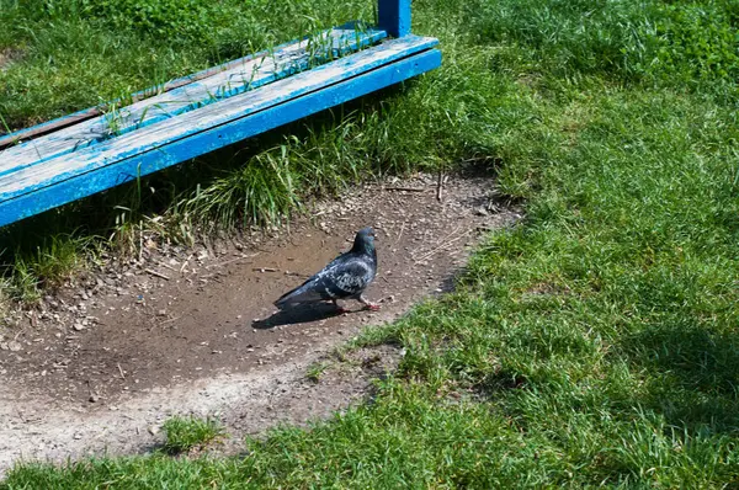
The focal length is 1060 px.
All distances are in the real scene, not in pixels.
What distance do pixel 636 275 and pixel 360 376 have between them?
1.47 meters

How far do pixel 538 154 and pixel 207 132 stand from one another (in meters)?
2.03

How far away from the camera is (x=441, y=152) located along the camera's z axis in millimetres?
6504

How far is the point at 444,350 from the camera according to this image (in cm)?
469

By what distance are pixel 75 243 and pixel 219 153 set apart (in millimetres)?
983

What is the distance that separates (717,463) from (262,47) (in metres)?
4.55

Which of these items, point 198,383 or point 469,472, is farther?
point 198,383

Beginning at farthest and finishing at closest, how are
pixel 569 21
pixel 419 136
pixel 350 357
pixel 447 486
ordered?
1. pixel 569 21
2. pixel 419 136
3. pixel 350 357
4. pixel 447 486

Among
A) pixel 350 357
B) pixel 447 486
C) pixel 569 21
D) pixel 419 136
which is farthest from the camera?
pixel 569 21

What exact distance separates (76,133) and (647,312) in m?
3.09

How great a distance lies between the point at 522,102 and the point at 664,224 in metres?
1.68

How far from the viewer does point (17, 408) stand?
470 cm

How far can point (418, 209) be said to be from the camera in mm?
6152

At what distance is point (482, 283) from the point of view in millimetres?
5168

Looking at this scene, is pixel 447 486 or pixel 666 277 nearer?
pixel 447 486

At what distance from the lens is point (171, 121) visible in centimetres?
563

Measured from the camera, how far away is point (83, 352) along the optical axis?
5.12 meters

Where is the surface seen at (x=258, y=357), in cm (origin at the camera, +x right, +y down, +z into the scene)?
(-52, 53, 495)

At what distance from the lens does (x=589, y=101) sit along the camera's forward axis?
7008 mm

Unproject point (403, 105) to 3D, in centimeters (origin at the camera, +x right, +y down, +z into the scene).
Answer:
(21, -86, 649)

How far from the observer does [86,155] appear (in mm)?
5250

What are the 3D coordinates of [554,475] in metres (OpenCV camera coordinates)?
(0.68, 0.85, 3.88)
